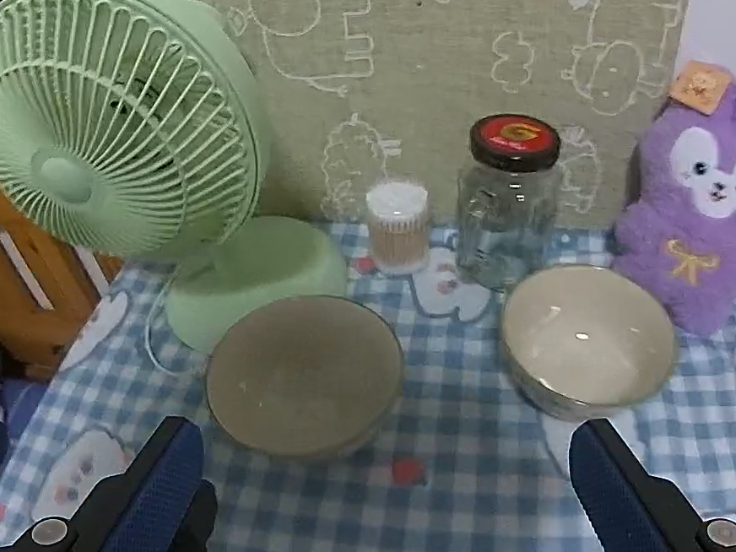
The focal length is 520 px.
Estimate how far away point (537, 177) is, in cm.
37.2
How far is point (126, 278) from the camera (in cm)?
49.7
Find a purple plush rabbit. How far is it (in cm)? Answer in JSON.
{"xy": [715, 175], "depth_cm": 34.2}
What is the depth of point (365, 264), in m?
0.49
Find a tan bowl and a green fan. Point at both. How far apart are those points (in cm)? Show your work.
Tan bowl: pixel (302, 381), depth ≈ 36.1 cm
Green fan: pixel (115, 106), depth ≈ 21.6 cm
Offset across the image ≈ 17.0 cm
Depth offset = 36.1 − 21.6 = 14.5 cm
Total distance = √(offset across the image² + depth offset²) = √(17.0² + 14.5²) = 22.3 cm
